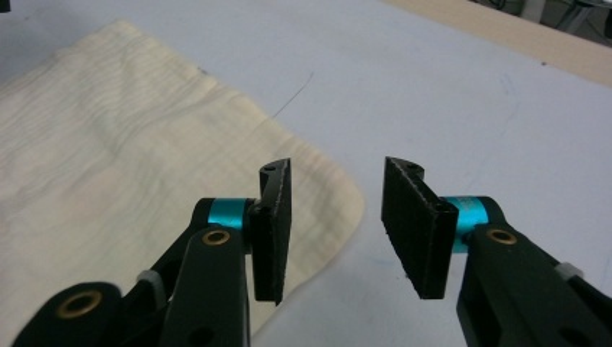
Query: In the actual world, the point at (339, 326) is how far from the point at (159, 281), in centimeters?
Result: 10.5cm.
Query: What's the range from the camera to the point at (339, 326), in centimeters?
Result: 14.6cm.
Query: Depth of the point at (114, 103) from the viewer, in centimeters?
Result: 23.2cm.
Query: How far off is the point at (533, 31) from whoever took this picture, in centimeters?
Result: 25.4cm.
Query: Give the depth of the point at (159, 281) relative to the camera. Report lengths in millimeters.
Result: 65mm.
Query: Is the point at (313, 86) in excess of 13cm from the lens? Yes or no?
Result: Yes.
